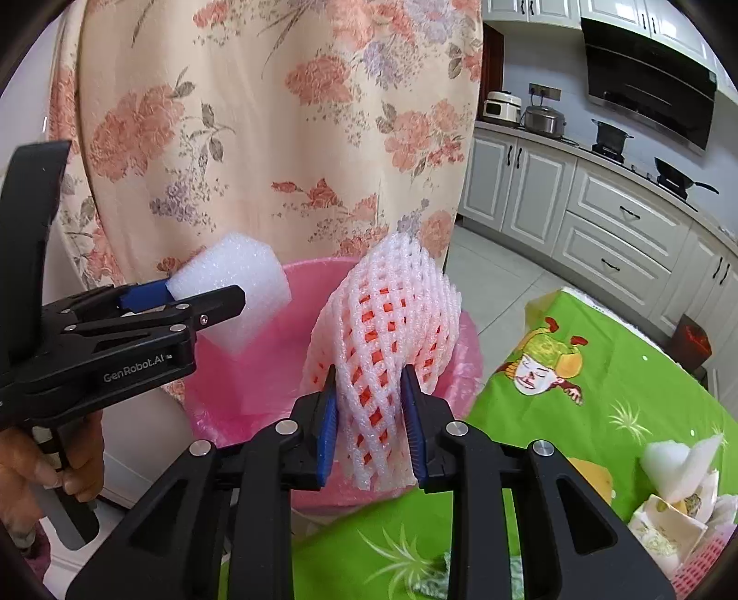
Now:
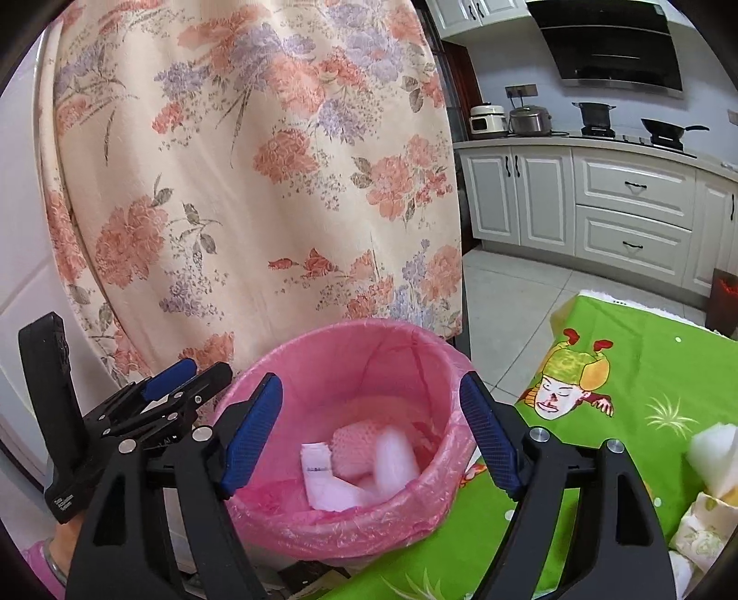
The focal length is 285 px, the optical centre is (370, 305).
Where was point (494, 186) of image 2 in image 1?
[490, 170]
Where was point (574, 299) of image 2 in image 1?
[556, 293]
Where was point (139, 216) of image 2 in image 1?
[153, 105]
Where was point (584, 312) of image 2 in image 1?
[565, 306]
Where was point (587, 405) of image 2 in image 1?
[560, 390]
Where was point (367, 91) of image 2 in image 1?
[414, 44]
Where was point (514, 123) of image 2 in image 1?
[527, 118]
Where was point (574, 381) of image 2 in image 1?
[550, 365]
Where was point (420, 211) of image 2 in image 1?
[429, 171]
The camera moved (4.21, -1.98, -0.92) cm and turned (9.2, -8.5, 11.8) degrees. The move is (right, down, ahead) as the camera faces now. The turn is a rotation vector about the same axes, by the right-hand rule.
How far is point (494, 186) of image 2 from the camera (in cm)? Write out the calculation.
Same point in image 1: (490, 170)
Lens distortion: too large to triangulate
Estimated depth ≈ 155.9 cm
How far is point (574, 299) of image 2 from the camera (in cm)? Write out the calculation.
Same point in image 1: (556, 293)
Lens distortion: too large to triangulate
Estimated depth ≈ 36.5 cm
